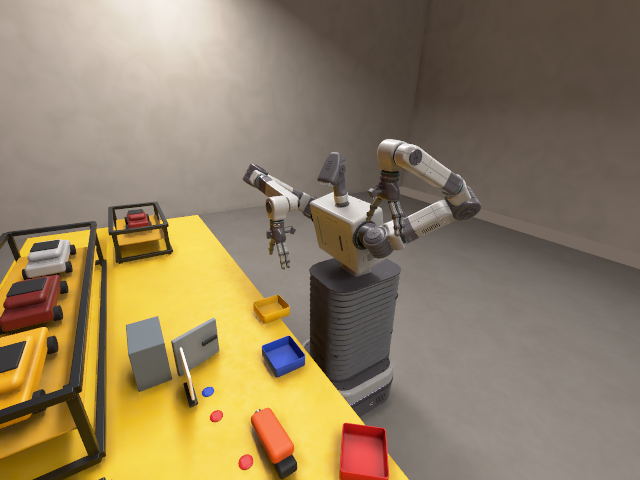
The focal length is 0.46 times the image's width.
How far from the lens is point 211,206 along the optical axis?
492.8 cm

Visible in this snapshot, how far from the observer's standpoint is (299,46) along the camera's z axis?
4.795 meters

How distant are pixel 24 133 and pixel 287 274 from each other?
11.262 feet

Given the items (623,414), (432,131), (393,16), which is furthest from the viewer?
(432,131)

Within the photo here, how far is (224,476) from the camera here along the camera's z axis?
0.769 metres

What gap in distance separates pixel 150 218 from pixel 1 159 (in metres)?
2.847

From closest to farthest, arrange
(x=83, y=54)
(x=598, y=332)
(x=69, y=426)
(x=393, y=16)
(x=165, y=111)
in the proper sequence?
(x=69, y=426) → (x=598, y=332) → (x=83, y=54) → (x=165, y=111) → (x=393, y=16)

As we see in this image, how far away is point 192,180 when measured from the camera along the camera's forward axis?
15.215 feet

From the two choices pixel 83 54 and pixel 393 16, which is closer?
pixel 83 54

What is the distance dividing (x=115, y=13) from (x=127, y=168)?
69.98 inches

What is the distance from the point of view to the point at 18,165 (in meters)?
3.562

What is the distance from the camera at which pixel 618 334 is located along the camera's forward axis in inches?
97.29

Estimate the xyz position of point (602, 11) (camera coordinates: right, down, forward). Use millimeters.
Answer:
(3542, -2865, 3839)

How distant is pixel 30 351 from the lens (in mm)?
824

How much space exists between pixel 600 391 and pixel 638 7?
4473 millimetres

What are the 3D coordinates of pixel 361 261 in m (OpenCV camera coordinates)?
(0.184, 0.095, 1.356)

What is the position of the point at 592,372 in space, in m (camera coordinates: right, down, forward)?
(1.862, 0.906, 2.093)

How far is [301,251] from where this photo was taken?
372.4cm

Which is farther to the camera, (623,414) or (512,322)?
(512,322)

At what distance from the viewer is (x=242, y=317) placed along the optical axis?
1352 mm

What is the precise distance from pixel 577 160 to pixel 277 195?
496.0 centimetres

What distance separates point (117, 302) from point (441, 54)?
6573 mm

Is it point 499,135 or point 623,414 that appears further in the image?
point 499,135
